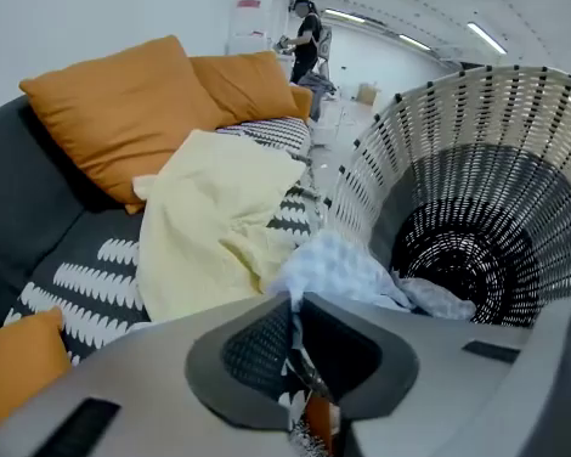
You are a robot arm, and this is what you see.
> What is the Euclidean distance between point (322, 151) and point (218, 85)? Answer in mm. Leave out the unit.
1125
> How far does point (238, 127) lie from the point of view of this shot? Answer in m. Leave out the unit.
0.673
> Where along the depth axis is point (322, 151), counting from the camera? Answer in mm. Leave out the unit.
1509
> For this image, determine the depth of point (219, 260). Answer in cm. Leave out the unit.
21.5
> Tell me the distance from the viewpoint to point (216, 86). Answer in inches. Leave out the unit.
22.4
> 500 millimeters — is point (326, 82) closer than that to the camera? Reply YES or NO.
NO
